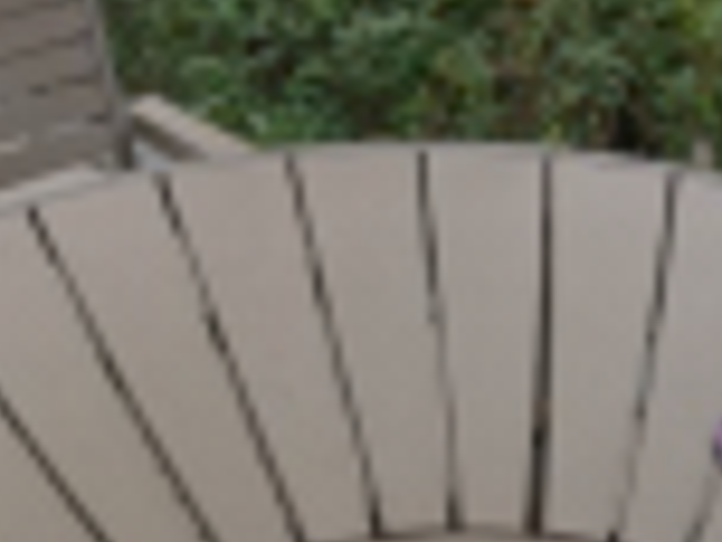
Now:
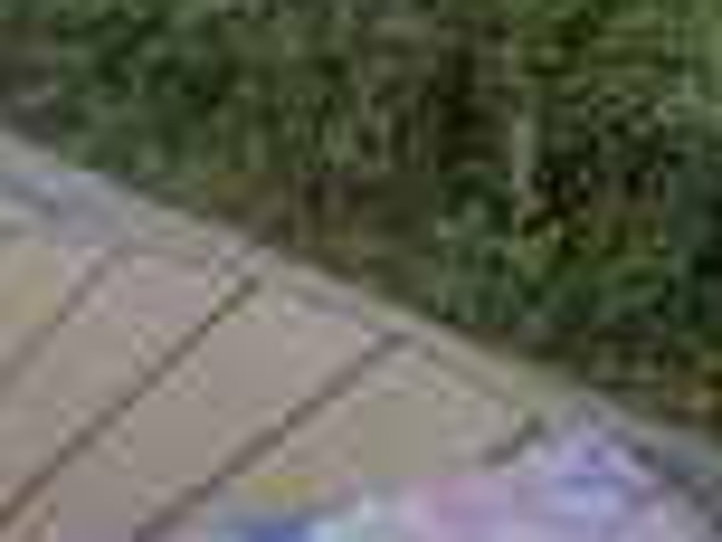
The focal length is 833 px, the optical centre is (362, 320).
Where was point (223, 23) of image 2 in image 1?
[395, 43]
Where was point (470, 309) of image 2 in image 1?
hidden
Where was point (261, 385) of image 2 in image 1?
out of view
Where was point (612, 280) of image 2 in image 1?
out of view
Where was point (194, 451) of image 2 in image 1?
out of view
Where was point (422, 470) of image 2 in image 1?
out of view
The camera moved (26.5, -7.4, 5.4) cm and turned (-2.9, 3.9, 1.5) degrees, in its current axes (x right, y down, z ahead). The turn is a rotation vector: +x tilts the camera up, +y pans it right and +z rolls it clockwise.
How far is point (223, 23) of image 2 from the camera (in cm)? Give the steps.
Match in image 1: (395, 43)
Lens distortion: too large to triangulate
Depth by eye ≈ 195.6 cm
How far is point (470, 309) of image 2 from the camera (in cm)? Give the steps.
Match in image 1: hidden, so can't triangulate
Depth by eye ≈ 162.0 cm
